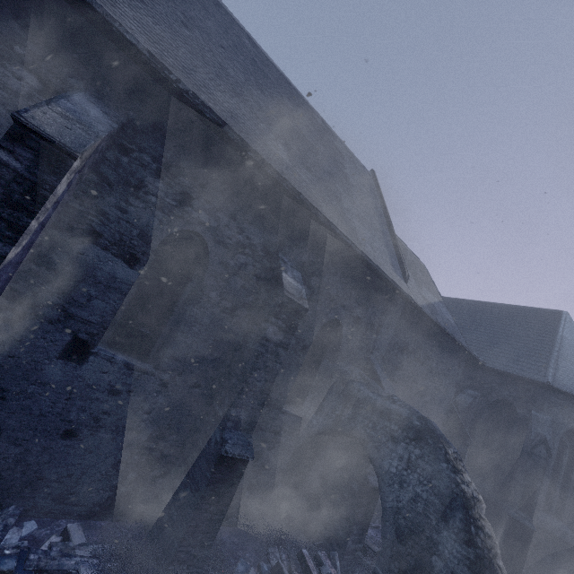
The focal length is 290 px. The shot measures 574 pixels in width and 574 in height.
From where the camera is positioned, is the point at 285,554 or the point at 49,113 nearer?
the point at 49,113

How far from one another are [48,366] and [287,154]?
659 cm

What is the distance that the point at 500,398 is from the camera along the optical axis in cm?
1320

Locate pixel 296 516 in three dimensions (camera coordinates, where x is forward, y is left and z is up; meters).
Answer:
(7.54, -0.25, -6.02)

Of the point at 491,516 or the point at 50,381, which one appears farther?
the point at 491,516

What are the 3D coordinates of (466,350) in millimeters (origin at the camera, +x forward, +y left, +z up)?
(11547, -7235, -2544)

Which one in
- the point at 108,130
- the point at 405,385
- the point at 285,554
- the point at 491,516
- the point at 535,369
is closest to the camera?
the point at 108,130

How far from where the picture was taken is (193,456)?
525cm

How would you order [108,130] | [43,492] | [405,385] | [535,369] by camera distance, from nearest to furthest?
[108,130]
[43,492]
[405,385]
[535,369]

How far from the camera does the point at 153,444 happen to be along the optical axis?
544 cm

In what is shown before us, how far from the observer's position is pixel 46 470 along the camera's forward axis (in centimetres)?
457

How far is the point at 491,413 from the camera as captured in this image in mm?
13328

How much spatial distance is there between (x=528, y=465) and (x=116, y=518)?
43.8ft

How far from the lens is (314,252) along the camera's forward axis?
7199 mm

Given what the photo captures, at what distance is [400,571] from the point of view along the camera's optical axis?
4332 millimetres

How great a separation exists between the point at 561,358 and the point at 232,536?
15.5 m

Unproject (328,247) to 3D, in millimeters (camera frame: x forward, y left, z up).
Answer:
(7441, -1081, 1035)

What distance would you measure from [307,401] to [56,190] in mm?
6933

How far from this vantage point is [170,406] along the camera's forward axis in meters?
5.56

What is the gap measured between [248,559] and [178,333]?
4.82 metres

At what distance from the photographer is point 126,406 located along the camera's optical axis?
16.9 feet

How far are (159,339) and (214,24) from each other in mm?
8733

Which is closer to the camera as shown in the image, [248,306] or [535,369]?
[248,306]
